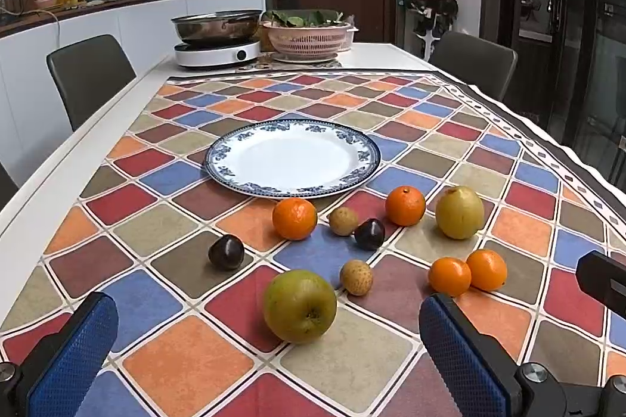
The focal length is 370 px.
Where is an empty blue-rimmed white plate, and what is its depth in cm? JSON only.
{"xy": [293, 158], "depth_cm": 46.5}
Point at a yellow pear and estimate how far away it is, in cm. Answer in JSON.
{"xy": [459, 211], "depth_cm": 29.5}
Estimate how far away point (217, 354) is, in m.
0.230
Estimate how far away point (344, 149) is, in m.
0.479
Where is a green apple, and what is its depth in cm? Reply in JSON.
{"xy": [300, 307], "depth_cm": 21.6}
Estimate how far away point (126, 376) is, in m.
0.211
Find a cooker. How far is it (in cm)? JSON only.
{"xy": [217, 56], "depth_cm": 92.0}
